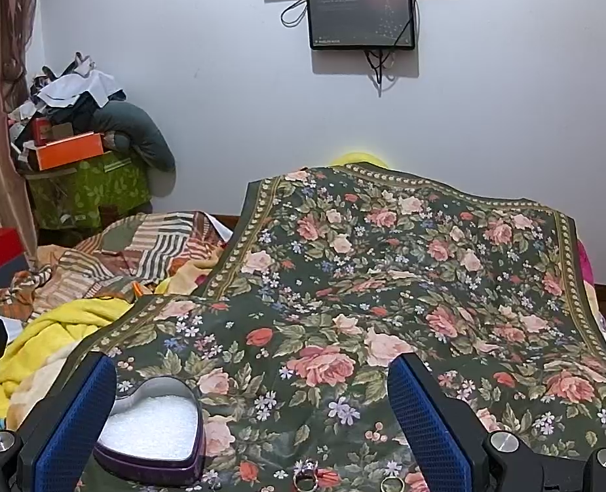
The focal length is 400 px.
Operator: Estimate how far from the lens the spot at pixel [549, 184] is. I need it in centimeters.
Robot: The distance between the lens and the spot at pixel [549, 184] is 142.0 cm.
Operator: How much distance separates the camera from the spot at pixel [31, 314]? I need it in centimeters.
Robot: Relative to the camera, the spot at pixel [31, 314] sits at a depth of 73.5 cm.
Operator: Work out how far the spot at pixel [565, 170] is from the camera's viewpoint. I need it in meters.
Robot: Looking through the camera, the spot at pixel [565, 170] is about 1.375 m away.
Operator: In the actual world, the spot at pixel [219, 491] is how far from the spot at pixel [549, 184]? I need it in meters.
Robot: As the crow flies, the spot at pixel [219, 491] to the spot at pixel [549, 184] is 1.635 m.
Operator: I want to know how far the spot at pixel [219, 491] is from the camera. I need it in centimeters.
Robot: In this image, the depth of the spot at pixel [219, 491] is roughly 26.6 cm.
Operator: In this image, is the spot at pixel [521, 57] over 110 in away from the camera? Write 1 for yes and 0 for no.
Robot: 0
